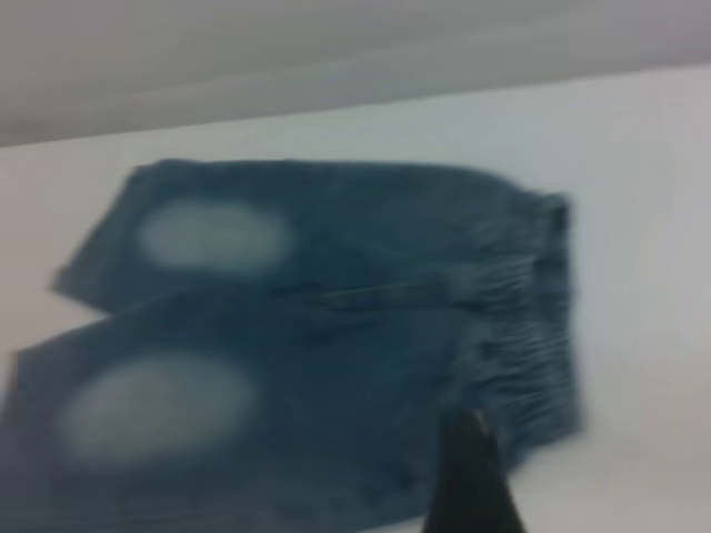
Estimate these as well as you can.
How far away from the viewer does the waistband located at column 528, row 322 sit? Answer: 50.3 cm
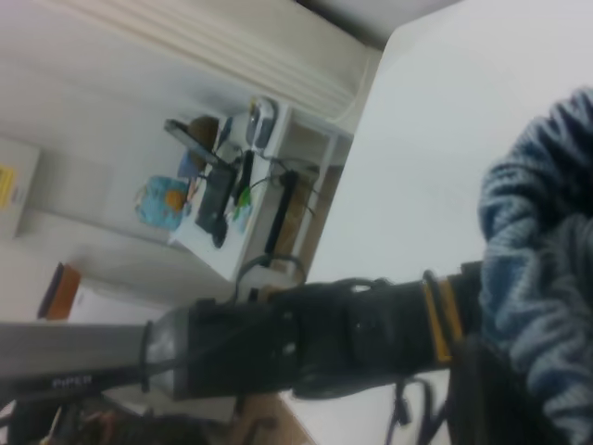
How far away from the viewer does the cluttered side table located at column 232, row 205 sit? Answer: 184.8 cm
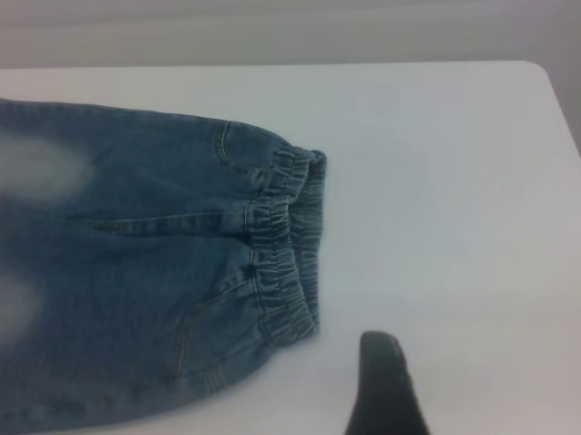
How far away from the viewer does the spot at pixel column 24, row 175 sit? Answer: 57.9 cm
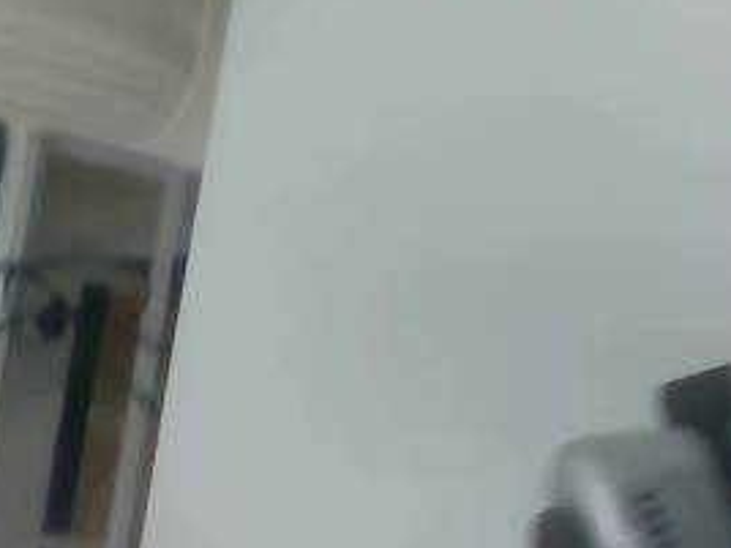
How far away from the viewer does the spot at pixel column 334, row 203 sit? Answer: 77.1 cm
